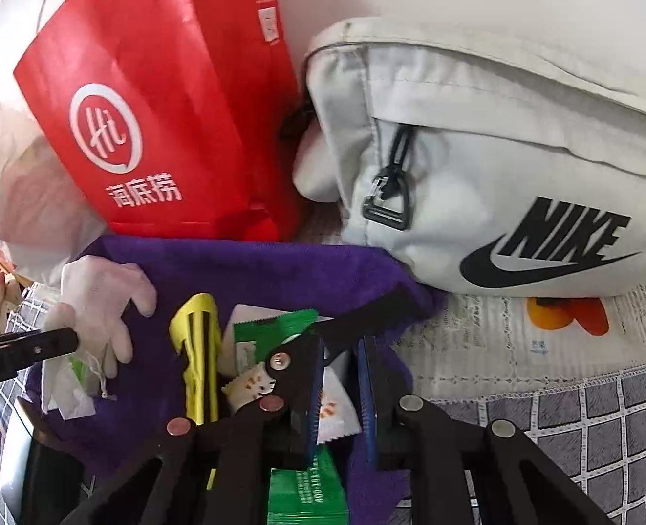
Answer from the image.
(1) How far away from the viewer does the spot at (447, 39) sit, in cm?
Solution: 11.0 centimetres
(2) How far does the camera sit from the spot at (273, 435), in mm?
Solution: 71 millimetres
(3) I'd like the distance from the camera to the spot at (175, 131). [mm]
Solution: 168 millimetres
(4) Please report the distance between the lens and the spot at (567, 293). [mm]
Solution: 167 millimetres
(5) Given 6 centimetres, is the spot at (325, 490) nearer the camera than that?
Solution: No
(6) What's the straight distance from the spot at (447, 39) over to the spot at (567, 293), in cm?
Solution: 18.8 centimetres
